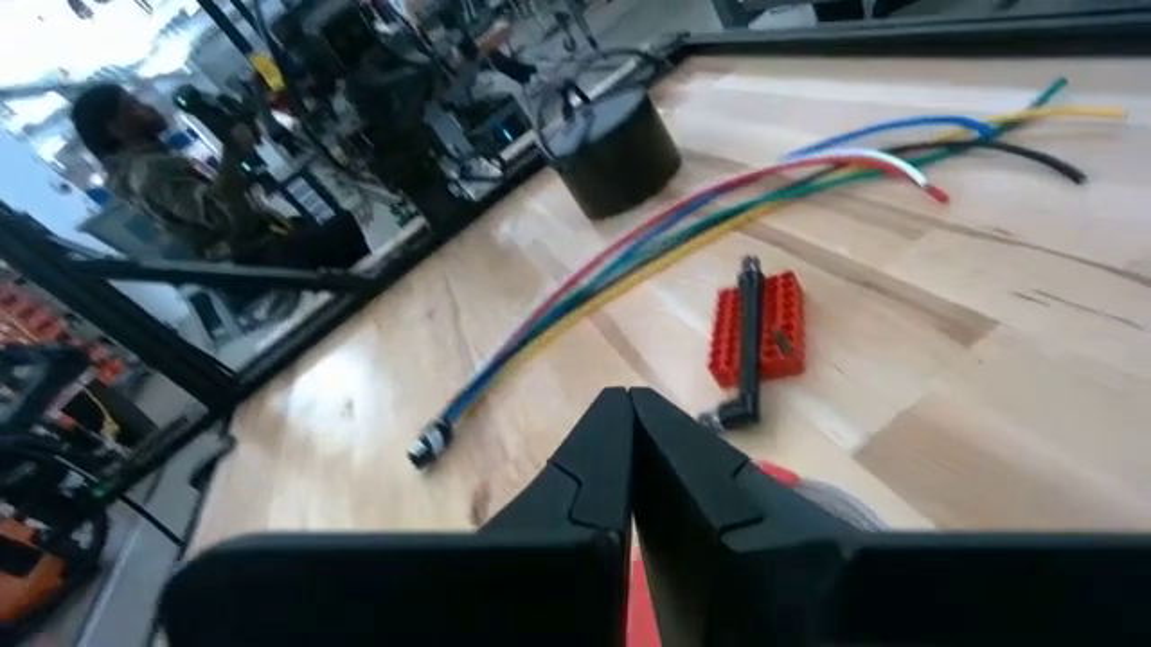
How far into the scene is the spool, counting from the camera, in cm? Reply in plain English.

The image puts the spool at a depth of 48.4 centimeters.

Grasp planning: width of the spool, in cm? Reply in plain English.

For the spool, the width is 10.0 centimeters.

